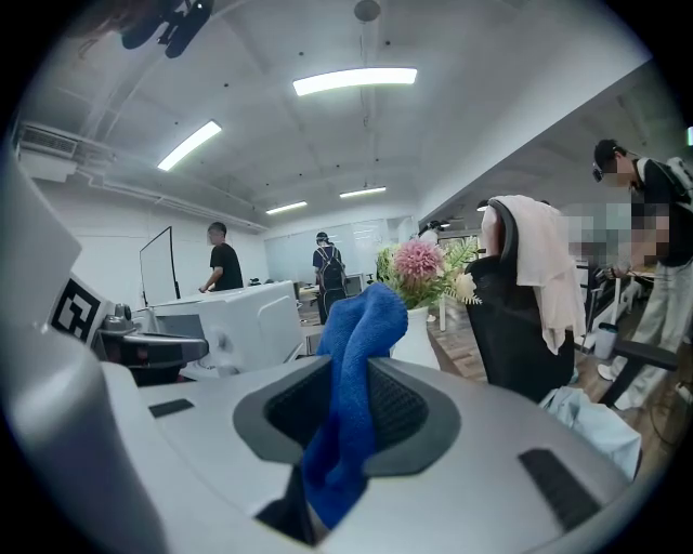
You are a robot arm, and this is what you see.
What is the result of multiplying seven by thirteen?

Seven multiplied by thirteen equals ninety-one.

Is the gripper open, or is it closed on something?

The gripper is closed on a blue cloth.

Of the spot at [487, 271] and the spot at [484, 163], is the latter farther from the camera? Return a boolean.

True

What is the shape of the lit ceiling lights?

Long and narrow strips

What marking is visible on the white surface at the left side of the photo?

There is a square black-and-white marker with a blocky pattern.

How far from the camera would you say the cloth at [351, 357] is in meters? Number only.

0.10

